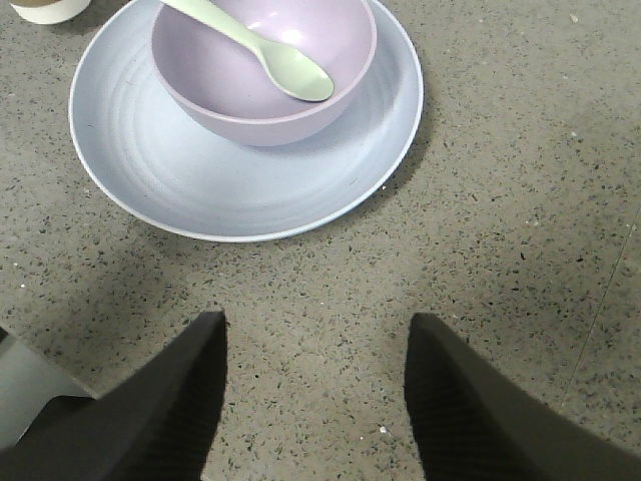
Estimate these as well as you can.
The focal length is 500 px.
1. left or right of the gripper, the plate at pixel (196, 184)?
left
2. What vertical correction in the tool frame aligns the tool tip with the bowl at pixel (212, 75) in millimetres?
45 up
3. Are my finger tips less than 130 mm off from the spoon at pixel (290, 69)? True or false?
False
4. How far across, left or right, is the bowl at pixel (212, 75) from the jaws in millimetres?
68 left
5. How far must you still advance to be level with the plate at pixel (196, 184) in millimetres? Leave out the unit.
191
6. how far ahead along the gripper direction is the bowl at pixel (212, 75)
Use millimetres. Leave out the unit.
243
